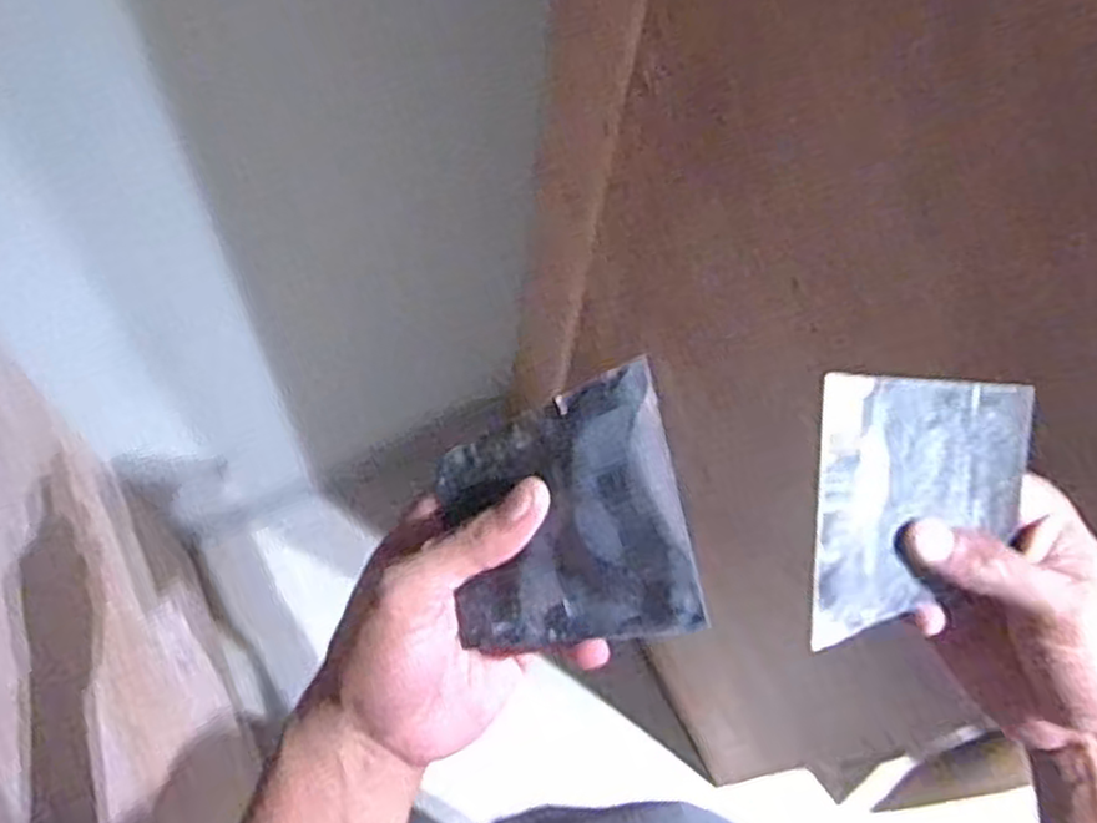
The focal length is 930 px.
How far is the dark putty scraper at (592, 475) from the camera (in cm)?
35.1
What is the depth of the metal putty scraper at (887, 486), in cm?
37.7
